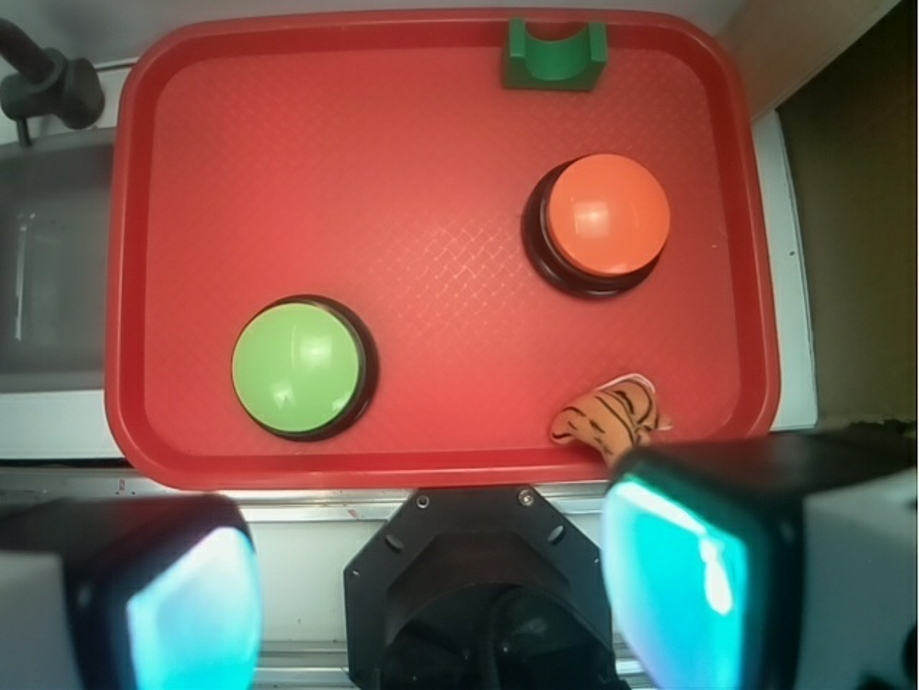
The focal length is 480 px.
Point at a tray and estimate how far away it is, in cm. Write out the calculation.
Location: (417, 189)
Opposite edges: (109, 258), (764, 238)
Size in the image = √((764 - 109)² + (258 - 238)²) = 655 px
Physical size ≈ 40.3 cm
Depth = focal length · physical size / size in the image = 480 · 40.3 / 655 = 29.5 cm
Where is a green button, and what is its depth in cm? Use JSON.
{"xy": [296, 368], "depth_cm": 25.4}
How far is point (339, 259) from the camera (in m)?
0.29
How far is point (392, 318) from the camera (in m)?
0.29
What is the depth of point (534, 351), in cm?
29.0
